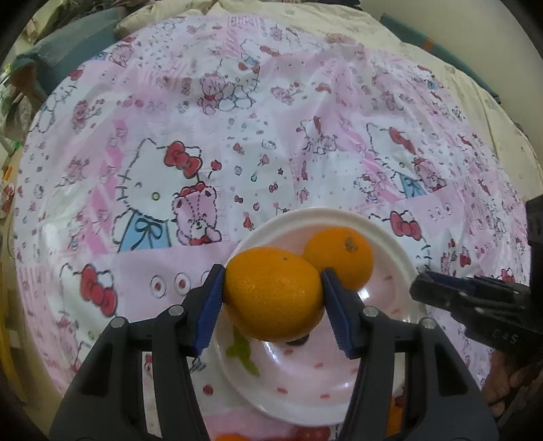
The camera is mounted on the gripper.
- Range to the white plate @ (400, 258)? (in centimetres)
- about 18.3 centimetres
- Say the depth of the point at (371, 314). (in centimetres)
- about 7.1 centimetres
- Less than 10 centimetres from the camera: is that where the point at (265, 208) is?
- no
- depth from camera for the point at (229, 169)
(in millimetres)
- about 205 millimetres
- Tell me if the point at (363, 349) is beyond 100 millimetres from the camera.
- no
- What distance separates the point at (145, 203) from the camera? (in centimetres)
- about 17.4 centimetres
